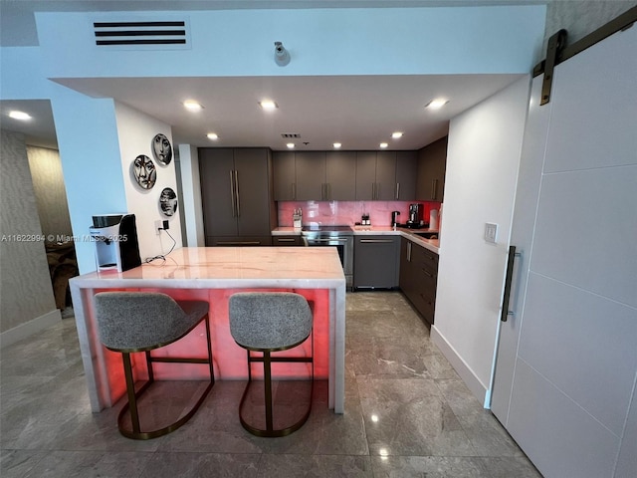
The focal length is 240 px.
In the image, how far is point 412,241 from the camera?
3.11 metres

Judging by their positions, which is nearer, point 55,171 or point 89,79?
point 89,79

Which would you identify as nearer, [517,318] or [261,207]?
[517,318]

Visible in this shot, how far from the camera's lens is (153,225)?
2.11 m

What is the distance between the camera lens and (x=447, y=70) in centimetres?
135

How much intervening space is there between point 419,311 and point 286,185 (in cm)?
260

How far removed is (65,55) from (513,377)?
3218 mm

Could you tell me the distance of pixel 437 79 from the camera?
1.42 meters

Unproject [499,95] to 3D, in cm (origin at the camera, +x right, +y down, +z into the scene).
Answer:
(117, -93, 157)

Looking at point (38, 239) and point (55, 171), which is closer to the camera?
point (38, 239)

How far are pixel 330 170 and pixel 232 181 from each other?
1.49m

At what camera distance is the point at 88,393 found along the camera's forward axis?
180 centimetres

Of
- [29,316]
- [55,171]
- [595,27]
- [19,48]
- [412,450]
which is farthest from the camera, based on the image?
[55,171]

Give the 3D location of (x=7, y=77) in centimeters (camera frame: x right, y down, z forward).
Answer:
(-218, -114, 170)

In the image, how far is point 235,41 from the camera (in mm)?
1360

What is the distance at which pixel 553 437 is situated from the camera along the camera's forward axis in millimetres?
1194

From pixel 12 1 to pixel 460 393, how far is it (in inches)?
142

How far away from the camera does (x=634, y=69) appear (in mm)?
894

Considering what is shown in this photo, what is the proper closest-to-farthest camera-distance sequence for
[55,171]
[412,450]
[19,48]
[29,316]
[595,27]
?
[595,27]
[412,450]
[19,48]
[29,316]
[55,171]

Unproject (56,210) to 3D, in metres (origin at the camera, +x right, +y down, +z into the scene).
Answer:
(-3.53, -0.38, 3.26)

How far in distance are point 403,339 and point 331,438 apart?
4.37 feet

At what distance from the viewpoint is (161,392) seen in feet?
6.03

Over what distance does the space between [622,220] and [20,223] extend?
455 cm
